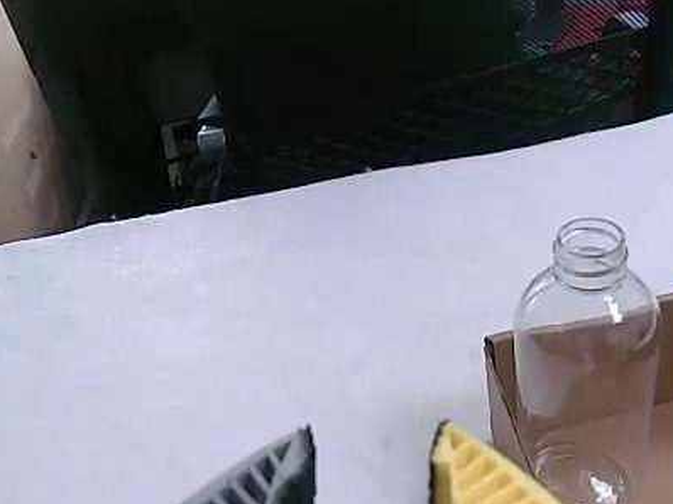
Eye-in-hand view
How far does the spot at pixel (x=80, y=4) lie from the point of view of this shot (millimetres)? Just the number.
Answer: 1370
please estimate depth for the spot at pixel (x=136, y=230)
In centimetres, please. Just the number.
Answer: 44.5
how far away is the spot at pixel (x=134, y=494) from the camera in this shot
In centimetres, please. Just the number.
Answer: 29.6
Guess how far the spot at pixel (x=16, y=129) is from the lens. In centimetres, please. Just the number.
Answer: 106.1
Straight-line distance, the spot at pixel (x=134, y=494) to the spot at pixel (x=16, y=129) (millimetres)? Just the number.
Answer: 880
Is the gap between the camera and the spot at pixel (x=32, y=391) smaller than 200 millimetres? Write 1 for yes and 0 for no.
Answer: 0
